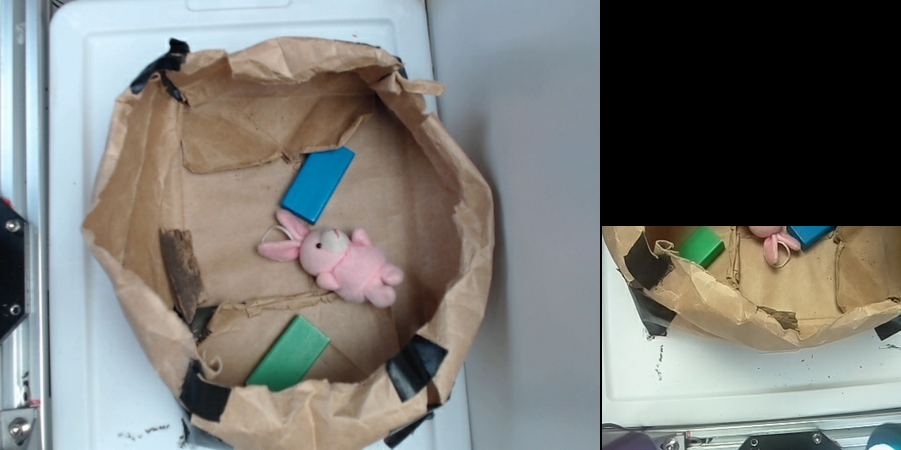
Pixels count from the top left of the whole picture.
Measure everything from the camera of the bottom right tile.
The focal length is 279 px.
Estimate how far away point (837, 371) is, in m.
0.277
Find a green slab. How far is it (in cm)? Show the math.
Location: (701, 244)
Opposite edges: (689, 236), (713, 260)
Size in pixels = √((713 - 689)² + (260 - 236)²) = 34 px
True size ≈ 3.4 cm
Distance = focal length · true size / size in pixels = 279 · 3.4 / 34 = 27.9 cm
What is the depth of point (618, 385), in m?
0.279
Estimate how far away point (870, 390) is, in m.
0.274
